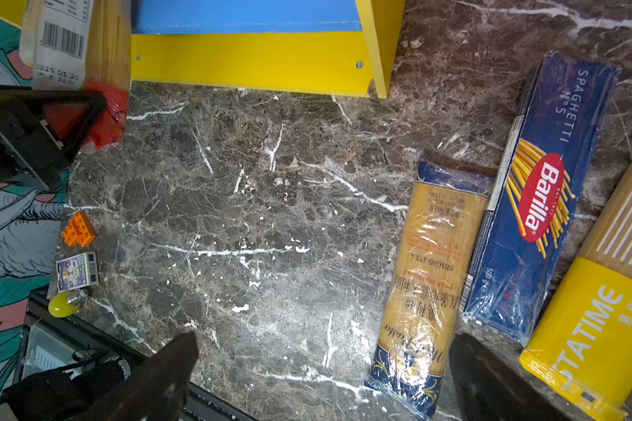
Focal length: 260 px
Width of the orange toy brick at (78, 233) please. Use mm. About 55 mm.
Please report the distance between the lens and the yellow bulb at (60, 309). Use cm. About 48.0 cm.
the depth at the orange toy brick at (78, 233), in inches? About 19.9 in.
